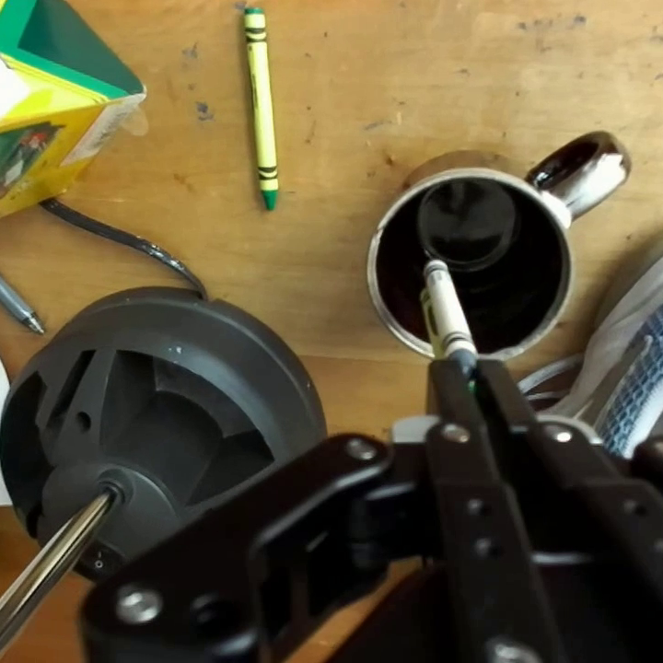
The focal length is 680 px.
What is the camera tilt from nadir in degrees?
About 24°.
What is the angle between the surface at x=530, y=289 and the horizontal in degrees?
About 84°.
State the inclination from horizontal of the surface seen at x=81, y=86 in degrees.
About 90°.
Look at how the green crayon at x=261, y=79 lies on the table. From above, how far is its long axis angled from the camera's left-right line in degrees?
About 87°.
